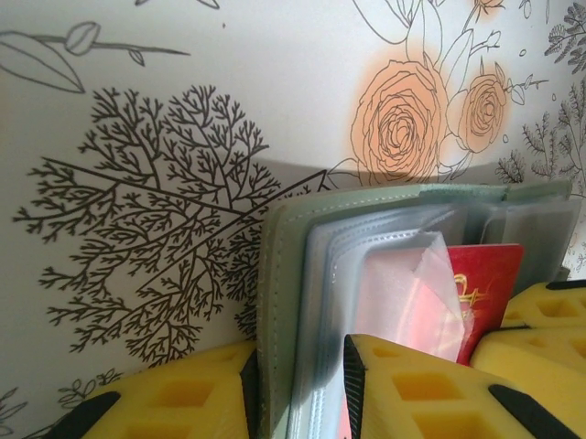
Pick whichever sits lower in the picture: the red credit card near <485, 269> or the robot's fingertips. The robot's fingertips.
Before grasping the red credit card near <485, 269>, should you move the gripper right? Yes.
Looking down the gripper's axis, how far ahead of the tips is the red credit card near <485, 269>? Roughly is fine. 2 cm.
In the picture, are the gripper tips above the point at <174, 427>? Yes.
